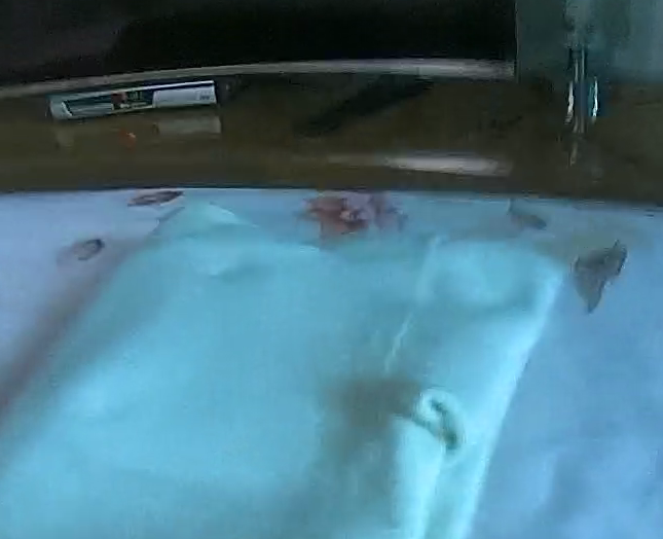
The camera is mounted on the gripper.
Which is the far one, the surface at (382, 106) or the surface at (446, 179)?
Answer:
The surface at (382, 106)
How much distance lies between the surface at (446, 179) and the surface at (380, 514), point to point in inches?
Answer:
23.0 inches
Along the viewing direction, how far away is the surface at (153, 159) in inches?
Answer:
36.8 inches
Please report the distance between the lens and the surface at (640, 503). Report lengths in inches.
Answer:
9.4 inches
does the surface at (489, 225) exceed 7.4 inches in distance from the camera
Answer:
Yes
